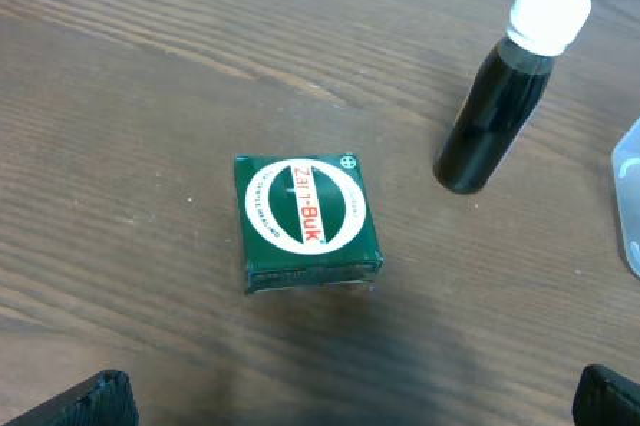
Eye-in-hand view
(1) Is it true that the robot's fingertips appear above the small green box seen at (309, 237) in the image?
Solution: no
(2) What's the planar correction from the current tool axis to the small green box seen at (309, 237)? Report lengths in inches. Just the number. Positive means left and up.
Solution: (0.6, -0.9)
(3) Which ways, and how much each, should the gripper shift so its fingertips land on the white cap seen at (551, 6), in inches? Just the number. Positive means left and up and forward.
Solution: (-3.5, 2.8, 5.7)
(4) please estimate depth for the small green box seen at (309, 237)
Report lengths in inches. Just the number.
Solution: 8.1
